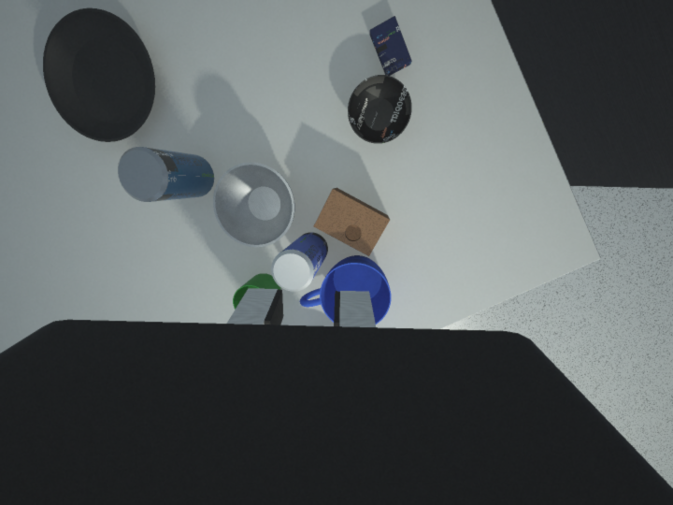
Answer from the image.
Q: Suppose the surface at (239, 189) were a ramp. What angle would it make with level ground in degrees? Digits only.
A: 49
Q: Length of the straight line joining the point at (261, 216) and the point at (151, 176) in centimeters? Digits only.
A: 16.2
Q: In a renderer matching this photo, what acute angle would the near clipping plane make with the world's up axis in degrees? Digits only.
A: 75
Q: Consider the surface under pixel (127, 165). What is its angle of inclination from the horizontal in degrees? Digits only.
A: 0
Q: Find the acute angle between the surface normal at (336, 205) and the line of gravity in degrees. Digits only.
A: 0
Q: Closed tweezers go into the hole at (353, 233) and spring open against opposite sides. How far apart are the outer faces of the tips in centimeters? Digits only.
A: 2.3
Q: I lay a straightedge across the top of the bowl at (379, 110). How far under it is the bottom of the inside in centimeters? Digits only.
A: 2.8
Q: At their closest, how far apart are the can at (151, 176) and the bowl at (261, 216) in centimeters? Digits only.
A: 2.6
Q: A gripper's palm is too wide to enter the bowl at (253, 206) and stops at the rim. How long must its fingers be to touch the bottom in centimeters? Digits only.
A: 4.8
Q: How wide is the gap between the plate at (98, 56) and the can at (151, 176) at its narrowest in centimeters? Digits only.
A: 6.5
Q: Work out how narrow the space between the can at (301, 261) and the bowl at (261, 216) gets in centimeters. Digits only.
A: 1.6
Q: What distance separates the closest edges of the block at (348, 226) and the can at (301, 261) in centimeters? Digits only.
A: 1.8
